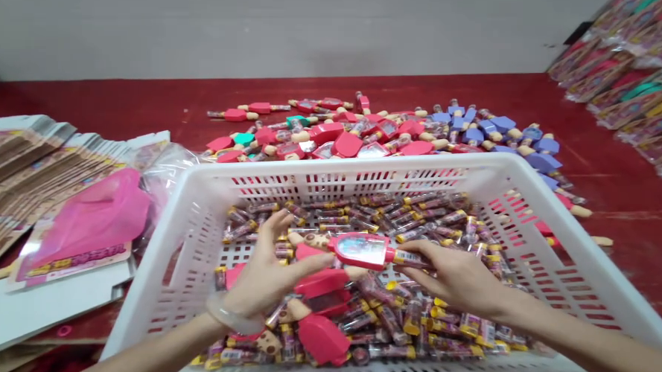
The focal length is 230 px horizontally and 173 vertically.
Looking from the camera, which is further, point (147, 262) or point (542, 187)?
point (542, 187)

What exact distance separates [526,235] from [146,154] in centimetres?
92.8

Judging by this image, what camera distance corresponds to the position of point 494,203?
0.49 metres

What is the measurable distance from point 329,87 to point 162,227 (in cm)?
93.2

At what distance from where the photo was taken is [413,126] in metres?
0.63

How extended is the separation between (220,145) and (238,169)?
33.3 centimetres

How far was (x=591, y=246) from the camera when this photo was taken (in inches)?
12.34

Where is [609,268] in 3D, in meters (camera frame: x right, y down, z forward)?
(0.346, 0.136, 0.292)

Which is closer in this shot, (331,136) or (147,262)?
(147,262)

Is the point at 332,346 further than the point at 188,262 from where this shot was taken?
No

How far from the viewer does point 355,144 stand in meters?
0.50

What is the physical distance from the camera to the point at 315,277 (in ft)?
1.18

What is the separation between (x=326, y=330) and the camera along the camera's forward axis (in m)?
0.31

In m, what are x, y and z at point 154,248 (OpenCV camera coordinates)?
(-0.239, 0.112, 0.303)

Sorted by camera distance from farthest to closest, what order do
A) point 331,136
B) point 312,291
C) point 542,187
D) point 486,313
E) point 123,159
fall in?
point 123,159 > point 331,136 > point 542,187 > point 312,291 > point 486,313

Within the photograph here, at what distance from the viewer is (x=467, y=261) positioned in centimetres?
24.3

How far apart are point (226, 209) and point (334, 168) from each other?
0.27m

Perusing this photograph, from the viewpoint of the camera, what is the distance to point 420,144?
1.790 feet

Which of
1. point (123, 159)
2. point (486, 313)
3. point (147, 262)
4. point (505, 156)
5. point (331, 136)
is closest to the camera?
point (486, 313)

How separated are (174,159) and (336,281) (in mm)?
572

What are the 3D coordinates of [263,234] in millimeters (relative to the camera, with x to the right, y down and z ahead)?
(-78, 74, 263)

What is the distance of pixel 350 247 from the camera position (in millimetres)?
306

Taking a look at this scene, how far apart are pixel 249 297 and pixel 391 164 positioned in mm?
358
